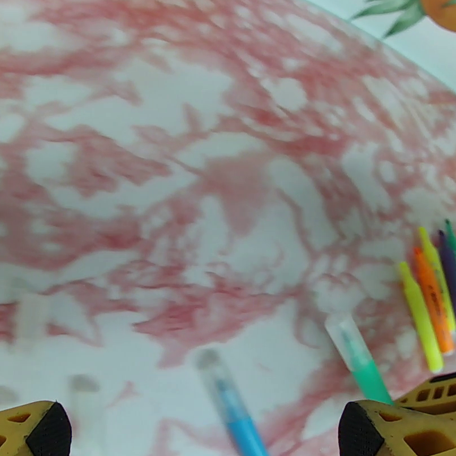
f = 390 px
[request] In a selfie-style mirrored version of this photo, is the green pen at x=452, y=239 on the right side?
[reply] no
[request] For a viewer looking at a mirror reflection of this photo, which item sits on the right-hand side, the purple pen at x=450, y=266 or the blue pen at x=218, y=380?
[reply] the blue pen
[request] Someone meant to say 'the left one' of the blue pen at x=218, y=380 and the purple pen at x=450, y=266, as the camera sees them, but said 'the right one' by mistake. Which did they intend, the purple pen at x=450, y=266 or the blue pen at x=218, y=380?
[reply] the blue pen
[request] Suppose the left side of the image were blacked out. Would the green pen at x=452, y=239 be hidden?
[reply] no
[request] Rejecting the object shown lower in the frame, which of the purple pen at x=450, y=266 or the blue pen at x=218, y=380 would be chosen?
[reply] the purple pen
